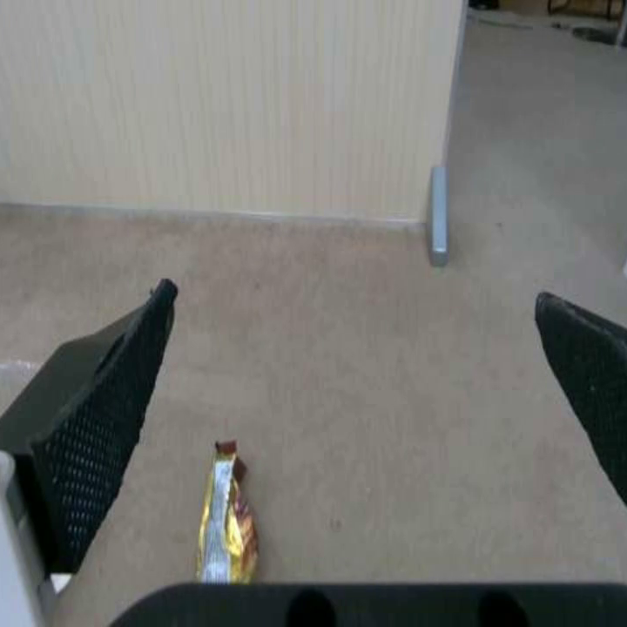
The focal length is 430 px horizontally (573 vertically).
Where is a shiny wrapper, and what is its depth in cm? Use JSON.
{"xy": [226, 560], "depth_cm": 46.0}
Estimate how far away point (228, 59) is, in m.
0.869
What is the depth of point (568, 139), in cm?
143.3
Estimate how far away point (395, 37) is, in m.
0.842
